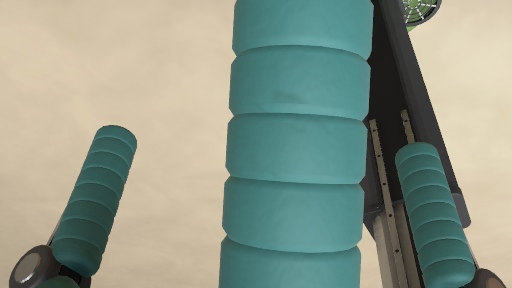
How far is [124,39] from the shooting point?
153.5 cm

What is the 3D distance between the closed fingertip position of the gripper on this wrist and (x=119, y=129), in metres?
0.053

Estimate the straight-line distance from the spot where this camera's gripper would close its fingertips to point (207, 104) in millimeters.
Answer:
1636

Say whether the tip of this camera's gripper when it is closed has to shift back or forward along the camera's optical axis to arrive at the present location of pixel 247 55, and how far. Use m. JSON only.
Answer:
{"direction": "back", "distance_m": 0.089}

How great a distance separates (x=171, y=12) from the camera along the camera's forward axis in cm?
145.0

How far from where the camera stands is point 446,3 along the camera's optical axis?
1.389 metres

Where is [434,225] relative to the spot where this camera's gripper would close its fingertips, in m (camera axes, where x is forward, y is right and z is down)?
(-0.004, 0.045, 0.042)

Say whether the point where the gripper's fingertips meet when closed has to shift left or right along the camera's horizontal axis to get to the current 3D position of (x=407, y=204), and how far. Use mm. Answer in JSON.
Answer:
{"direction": "right", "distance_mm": 42}

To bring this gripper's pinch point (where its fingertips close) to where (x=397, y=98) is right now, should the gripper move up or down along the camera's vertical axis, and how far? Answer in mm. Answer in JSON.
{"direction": "up", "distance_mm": 65}

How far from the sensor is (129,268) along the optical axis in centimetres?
283.2

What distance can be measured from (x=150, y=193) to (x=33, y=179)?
561 mm

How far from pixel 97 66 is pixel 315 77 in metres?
1.715

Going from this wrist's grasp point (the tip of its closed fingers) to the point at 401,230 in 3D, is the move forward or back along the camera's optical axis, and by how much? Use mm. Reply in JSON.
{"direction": "forward", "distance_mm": 541}

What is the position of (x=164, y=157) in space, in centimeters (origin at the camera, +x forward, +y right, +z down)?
(199.9, -40.9, 6.0)

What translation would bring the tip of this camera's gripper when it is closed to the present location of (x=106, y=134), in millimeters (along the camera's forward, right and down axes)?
(12, -52, 17)

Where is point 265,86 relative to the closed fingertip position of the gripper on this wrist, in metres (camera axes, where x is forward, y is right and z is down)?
(-0.090, -0.004, 0.015)

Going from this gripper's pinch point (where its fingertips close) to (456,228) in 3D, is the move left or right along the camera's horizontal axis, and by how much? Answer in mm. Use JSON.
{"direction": "right", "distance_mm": 51}

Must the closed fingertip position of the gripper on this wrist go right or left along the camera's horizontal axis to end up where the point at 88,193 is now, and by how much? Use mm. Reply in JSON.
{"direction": "left", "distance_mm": 52}

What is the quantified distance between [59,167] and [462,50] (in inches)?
69.50

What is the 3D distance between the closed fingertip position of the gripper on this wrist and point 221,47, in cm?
145.5
